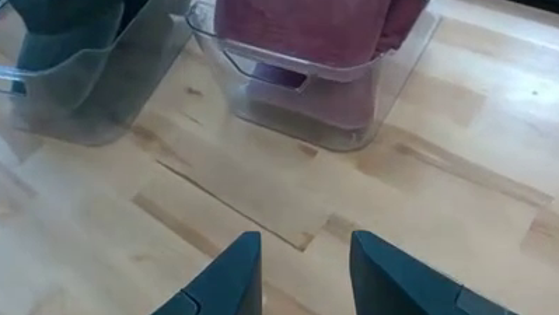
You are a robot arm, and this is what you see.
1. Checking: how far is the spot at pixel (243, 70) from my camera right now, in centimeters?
38.0 centimeters.
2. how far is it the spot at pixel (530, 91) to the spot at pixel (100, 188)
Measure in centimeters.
40.0 centimeters.
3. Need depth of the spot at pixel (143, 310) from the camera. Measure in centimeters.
33.9 centimeters.
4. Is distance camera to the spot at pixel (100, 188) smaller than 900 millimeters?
Yep.
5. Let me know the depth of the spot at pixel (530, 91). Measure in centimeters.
41.7 centimeters.
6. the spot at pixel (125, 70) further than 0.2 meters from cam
Yep.
